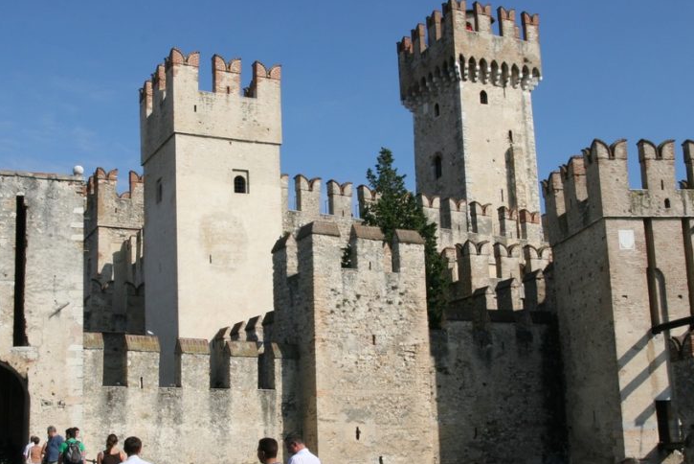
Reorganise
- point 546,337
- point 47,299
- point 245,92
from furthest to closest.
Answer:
point 245,92
point 546,337
point 47,299

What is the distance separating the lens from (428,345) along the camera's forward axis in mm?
24662

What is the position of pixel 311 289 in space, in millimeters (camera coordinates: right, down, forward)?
(-865, 1389, 23389)

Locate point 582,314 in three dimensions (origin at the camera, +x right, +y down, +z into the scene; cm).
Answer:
(628, 222, 2591)

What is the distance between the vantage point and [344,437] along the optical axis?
74.6 feet

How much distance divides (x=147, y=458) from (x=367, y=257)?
735cm

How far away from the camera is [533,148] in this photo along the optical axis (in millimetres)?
51014

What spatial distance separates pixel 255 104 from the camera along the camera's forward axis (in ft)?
104

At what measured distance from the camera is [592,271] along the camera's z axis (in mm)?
25484

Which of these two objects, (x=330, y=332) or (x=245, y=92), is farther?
(x=245, y=92)

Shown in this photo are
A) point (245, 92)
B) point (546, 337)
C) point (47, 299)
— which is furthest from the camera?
point (245, 92)

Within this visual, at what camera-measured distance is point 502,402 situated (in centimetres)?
2652

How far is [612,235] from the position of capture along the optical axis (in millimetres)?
24859

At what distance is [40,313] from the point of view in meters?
22.4

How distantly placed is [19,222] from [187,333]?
273 inches

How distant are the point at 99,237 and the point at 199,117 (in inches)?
361

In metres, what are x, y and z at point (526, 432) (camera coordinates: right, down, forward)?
(4.97, 5.55, 26.65)

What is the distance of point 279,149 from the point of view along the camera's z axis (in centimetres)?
3171

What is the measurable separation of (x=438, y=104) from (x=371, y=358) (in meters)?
30.0

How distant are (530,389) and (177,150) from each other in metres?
12.9

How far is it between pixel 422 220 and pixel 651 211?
34.6ft

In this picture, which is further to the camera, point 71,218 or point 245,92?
point 245,92

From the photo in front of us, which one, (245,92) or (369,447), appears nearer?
(369,447)
